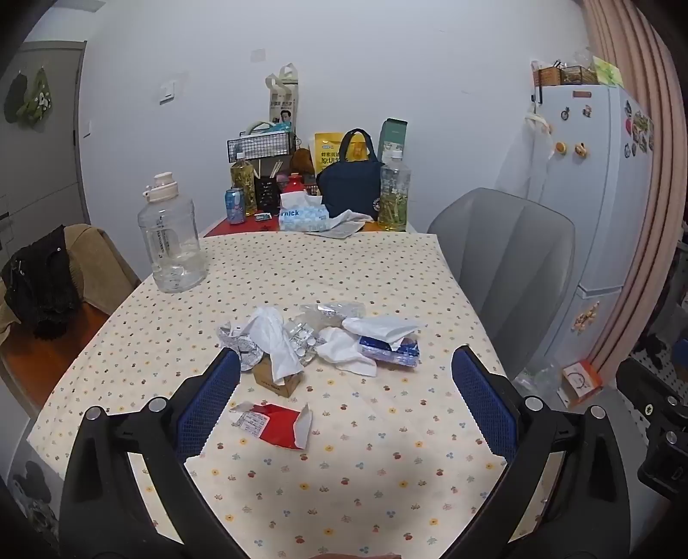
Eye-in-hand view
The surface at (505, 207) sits 67.2 centimeters from the camera.
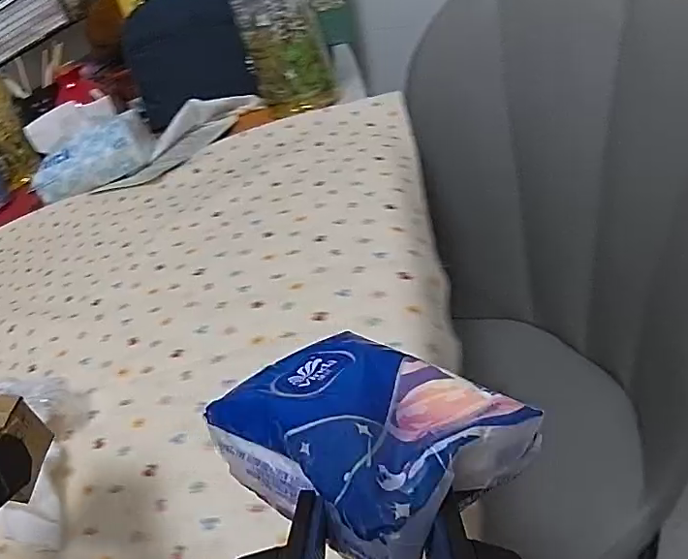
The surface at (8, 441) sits 17.3 centimeters from the camera.
